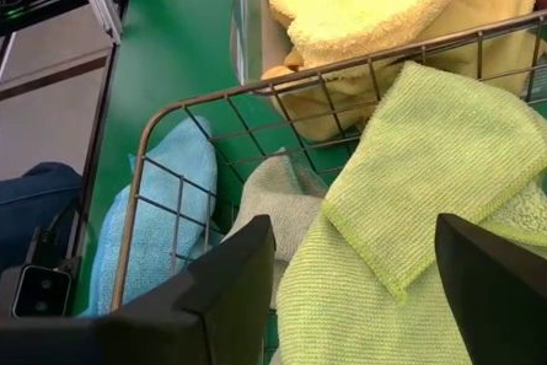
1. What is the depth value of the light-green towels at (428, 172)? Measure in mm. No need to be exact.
The image puts the light-green towels at (428, 172) at a depth of 198 mm.
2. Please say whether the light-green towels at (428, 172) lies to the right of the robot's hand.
Yes.
